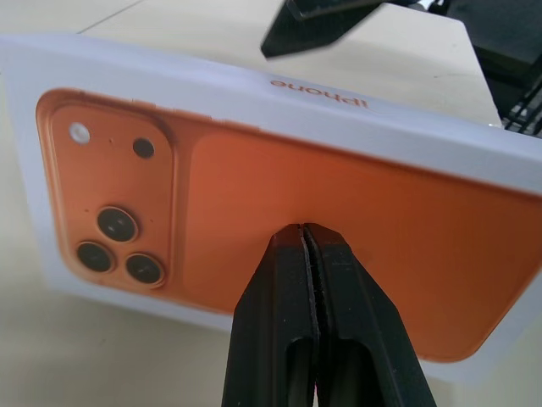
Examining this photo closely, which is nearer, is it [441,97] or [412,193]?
[412,193]

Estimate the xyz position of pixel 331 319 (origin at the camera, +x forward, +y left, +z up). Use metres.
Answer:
(0.060, -0.011, -0.020)

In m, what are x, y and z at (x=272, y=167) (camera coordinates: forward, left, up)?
(0.093, 0.000, 0.010)

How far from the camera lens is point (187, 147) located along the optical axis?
0.094 metres

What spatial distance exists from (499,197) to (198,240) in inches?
3.44

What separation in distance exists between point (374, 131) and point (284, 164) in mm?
25

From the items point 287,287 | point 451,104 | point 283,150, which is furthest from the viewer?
point 451,104

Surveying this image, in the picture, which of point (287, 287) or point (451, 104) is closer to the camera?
point (287, 287)

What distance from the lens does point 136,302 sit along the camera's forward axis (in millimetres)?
125

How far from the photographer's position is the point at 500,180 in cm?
8.6

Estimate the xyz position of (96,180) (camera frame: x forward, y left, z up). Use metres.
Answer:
(0.103, 0.054, 0.008)

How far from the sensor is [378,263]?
101mm

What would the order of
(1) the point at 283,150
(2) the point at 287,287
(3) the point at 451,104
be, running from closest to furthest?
(2) the point at 287,287 → (1) the point at 283,150 → (3) the point at 451,104

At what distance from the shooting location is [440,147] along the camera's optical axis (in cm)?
8.5

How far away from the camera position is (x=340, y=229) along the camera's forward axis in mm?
98

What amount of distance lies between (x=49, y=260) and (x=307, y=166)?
0.100 metres

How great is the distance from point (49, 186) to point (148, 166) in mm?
36

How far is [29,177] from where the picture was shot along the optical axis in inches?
4.17

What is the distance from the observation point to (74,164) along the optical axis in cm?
10.2

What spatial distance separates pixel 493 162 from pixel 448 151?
0.012m

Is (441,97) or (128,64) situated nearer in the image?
(128,64)

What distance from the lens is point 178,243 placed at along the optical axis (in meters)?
0.109
